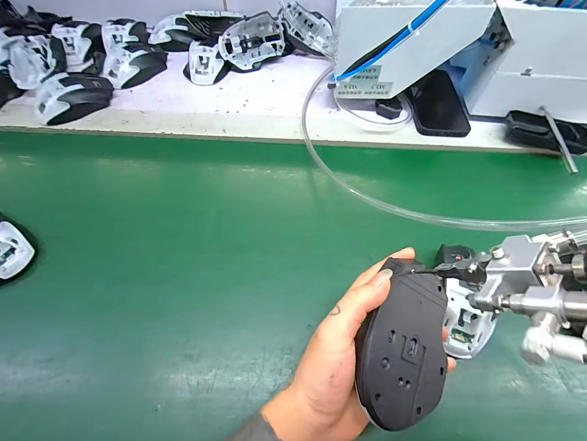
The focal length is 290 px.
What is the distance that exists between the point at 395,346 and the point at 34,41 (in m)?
0.70

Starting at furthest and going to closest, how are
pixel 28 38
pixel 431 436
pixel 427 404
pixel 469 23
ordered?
pixel 28 38 → pixel 469 23 → pixel 431 436 → pixel 427 404

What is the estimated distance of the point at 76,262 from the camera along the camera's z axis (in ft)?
1.10

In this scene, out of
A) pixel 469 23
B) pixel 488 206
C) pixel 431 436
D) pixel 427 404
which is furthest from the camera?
pixel 488 206

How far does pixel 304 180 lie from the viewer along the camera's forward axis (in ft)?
1.37

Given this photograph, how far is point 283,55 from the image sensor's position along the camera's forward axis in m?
0.55

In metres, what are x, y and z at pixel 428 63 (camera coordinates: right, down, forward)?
(0.186, -0.216, 0.407)

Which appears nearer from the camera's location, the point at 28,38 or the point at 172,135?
the point at 172,135

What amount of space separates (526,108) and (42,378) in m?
0.69

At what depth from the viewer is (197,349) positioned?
11.44 inches

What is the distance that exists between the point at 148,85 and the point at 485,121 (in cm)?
55.1

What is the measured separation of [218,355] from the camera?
0.28 m

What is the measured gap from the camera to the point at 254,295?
1.042 feet

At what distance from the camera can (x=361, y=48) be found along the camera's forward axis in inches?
15.28

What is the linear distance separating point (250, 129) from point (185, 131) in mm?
95

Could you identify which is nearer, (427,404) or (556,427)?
(427,404)

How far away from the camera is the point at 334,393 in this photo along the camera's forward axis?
191 millimetres

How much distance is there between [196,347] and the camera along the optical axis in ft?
0.96

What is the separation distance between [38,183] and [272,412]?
418 mm

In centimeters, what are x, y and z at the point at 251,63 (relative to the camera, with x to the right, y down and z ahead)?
(-7.4, -27.5, 51.8)

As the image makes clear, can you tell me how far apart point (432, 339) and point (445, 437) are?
107 millimetres

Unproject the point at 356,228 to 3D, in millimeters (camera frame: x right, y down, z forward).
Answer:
(78, 10, 367)

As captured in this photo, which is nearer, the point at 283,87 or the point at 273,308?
the point at 273,308
